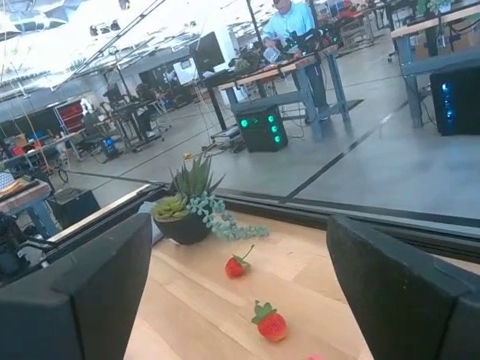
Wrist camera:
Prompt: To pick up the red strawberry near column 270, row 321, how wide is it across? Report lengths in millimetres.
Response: About 23 mm.

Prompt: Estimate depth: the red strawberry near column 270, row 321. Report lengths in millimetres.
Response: Estimated at 315 mm.

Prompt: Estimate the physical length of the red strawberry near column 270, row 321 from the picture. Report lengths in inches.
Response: I make the red strawberry near column 270, row 321 about 1.6 in.

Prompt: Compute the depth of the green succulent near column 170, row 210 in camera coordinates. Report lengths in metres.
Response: That's 0.531 m.

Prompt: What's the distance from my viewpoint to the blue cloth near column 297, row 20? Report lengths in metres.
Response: Around 3.095 m.

